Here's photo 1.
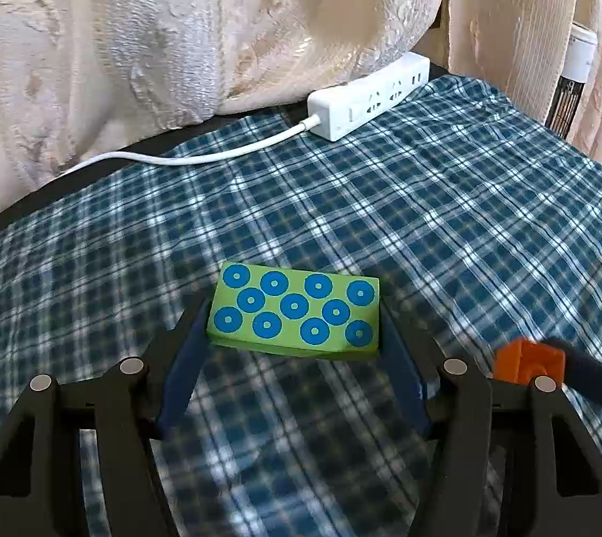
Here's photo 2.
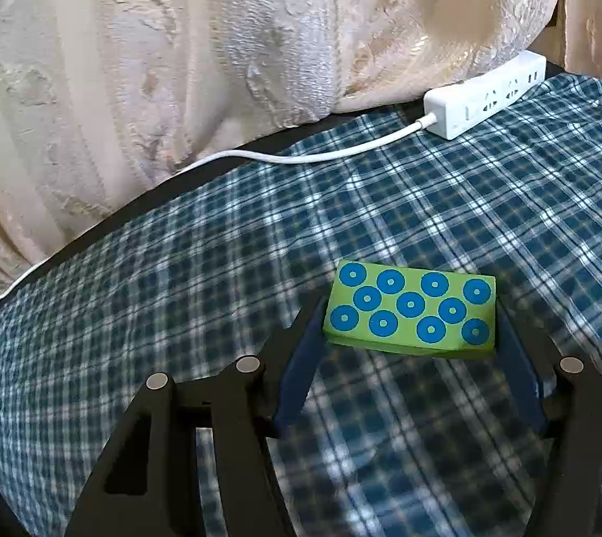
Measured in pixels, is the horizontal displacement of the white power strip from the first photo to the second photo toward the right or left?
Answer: Right.
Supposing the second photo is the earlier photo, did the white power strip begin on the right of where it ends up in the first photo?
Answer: Yes.
